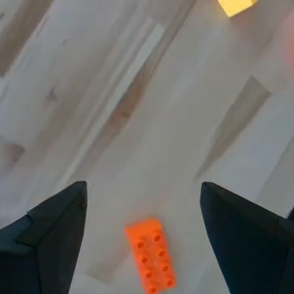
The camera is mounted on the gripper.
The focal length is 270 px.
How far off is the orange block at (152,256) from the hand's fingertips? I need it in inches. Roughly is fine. ~6 inches
